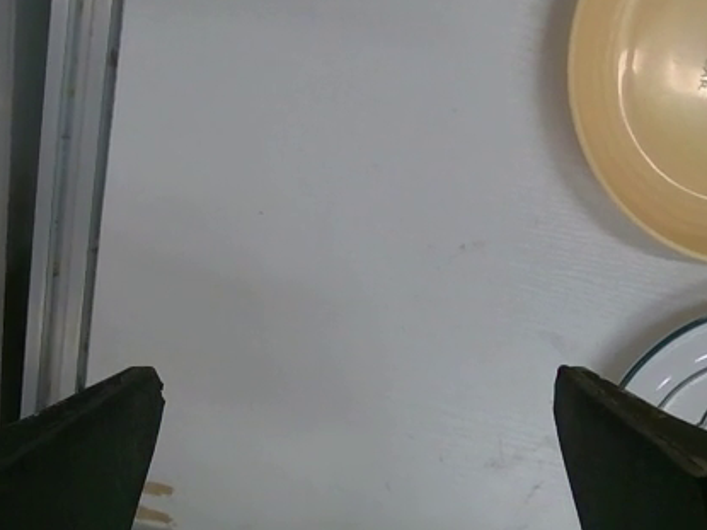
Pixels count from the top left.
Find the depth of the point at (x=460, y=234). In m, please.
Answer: 0.358 meters
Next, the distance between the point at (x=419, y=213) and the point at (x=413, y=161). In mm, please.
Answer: 28 millimeters
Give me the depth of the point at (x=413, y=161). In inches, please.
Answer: 14.0 inches
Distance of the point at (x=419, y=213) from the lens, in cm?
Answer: 35.9 centimeters
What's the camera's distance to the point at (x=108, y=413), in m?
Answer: 0.124 meters
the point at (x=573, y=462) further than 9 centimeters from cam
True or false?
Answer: true
